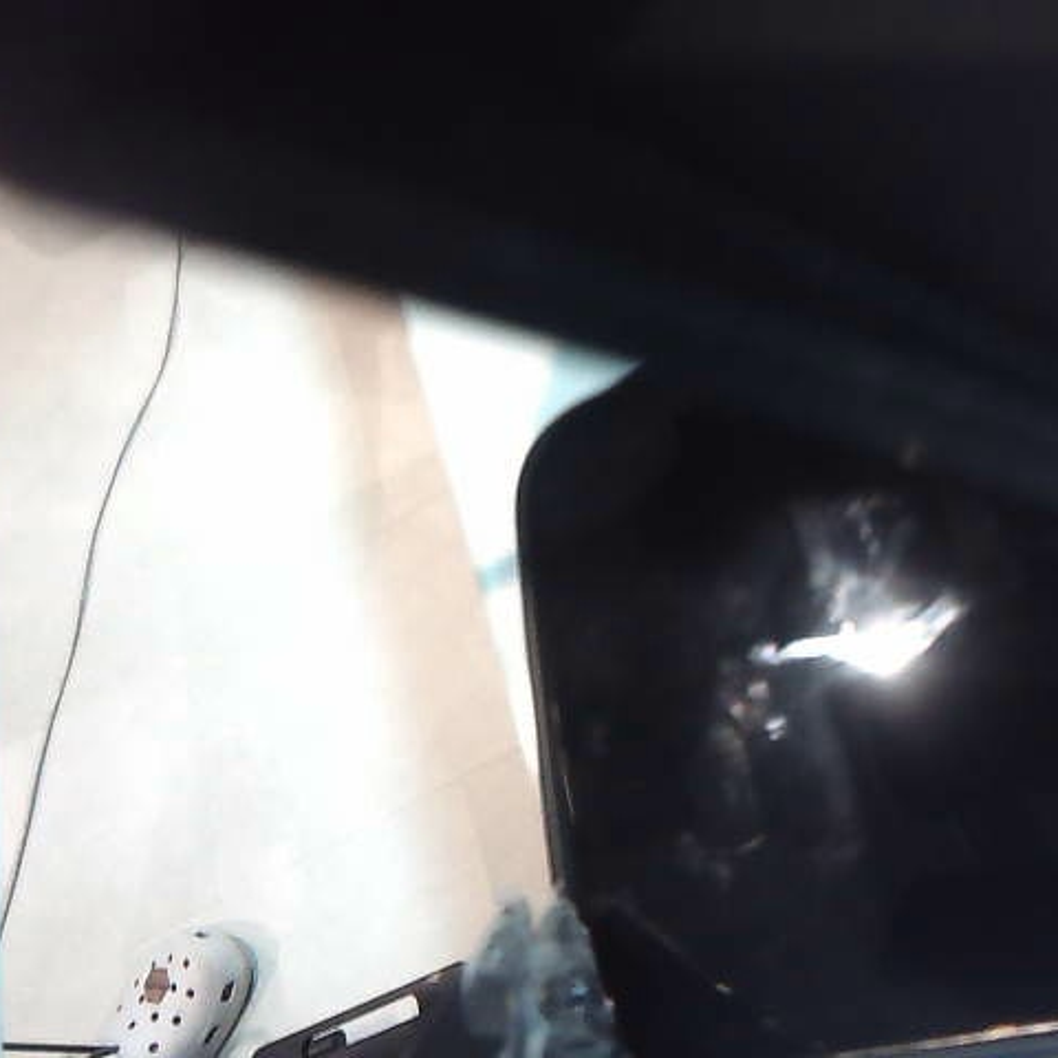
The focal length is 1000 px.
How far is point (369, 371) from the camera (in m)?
1.190
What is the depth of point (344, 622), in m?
1.073
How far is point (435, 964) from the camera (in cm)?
90.6
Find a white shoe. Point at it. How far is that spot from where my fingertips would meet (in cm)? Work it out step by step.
Where the fingertips would meet: pixel (530, 915), depth ≈ 9.6 cm
White shoe: pixel (179, 988), depth ≈ 92.4 cm
Forward = object depth − fingertip depth = 92.4 − 9.6 = 82.8 cm
Right of the fingertips ≈ -39.9 cm
Down from the fingertips ≈ 38.8 cm
Distance = √(forward² + right² + down²) = √(82.8² + (-39.9)² + 38.8²) = 99.8 cm
